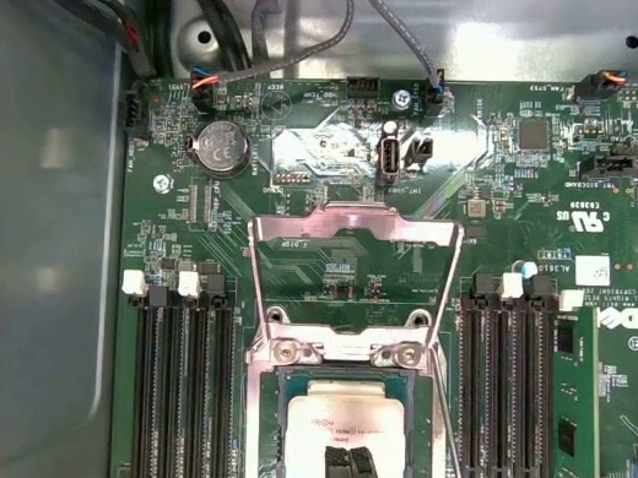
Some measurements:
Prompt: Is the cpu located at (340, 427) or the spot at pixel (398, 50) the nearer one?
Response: the cpu located at (340, 427)

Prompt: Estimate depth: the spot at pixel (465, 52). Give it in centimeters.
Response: 21.3 centimeters

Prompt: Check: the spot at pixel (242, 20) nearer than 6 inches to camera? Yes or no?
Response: no

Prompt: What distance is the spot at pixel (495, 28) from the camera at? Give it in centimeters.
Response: 21.3 centimeters

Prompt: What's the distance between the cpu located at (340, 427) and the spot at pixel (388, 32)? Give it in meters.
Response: 0.165 meters

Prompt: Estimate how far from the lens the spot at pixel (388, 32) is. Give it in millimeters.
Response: 215 millimeters

